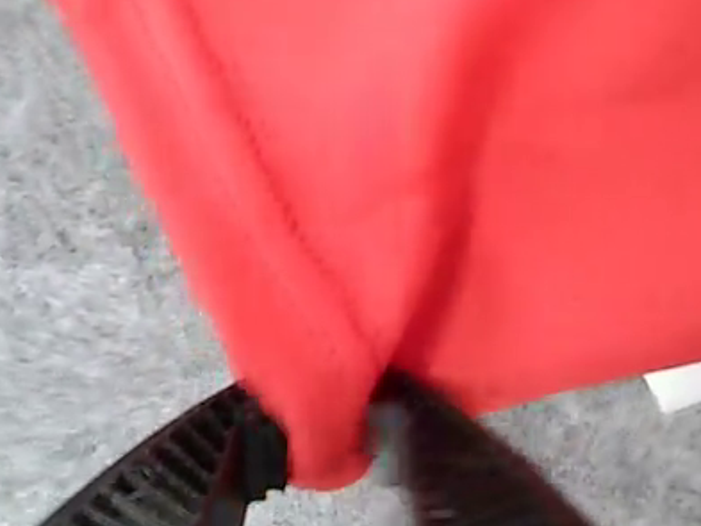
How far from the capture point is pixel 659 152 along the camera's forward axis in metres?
0.13

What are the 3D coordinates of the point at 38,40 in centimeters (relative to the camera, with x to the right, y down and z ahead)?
(-5.2, -3.7, 13.4)

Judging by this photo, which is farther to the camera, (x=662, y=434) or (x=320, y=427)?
(x=662, y=434)

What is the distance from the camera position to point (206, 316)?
147 millimetres

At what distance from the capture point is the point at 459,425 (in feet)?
0.37

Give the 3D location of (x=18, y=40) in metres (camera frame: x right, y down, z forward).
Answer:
(-0.056, -0.037, 0.134)

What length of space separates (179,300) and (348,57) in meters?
0.05

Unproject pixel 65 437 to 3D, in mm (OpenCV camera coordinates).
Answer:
(-55, 34, 157)

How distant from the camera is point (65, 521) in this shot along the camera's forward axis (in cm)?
9.1

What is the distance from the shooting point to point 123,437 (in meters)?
0.16

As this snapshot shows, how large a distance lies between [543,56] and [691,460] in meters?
0.08

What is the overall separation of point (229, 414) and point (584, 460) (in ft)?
0.23

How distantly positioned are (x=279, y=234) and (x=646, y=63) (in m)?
0.06

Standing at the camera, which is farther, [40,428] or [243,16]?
[40,428]

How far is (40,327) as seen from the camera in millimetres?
150

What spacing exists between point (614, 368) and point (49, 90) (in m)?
0.10

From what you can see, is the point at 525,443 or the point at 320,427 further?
the point at 525,443

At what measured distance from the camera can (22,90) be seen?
0.14 m

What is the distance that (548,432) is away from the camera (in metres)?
0.15

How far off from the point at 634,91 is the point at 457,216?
0.105ft

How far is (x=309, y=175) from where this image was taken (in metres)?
0.13
